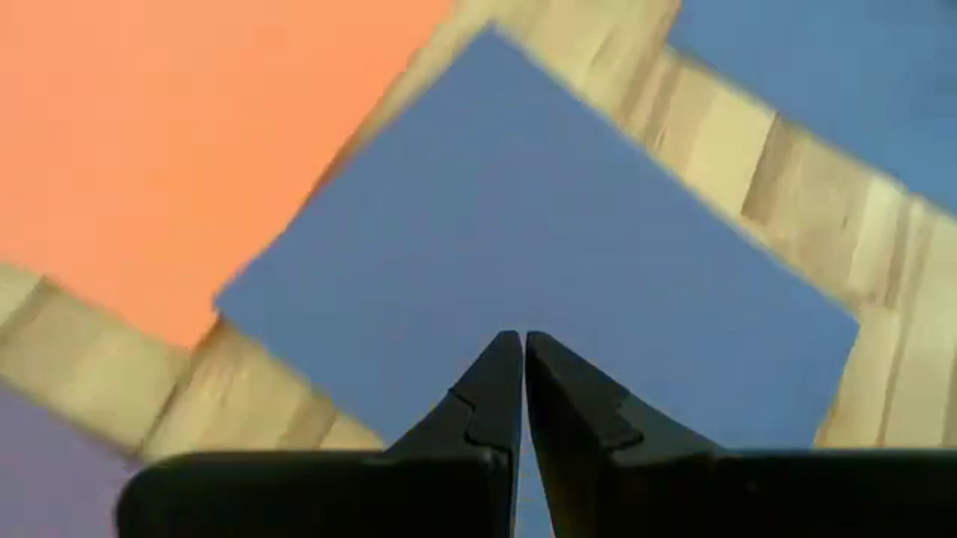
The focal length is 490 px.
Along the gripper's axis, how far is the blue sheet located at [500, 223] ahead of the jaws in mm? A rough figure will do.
176 millimetres
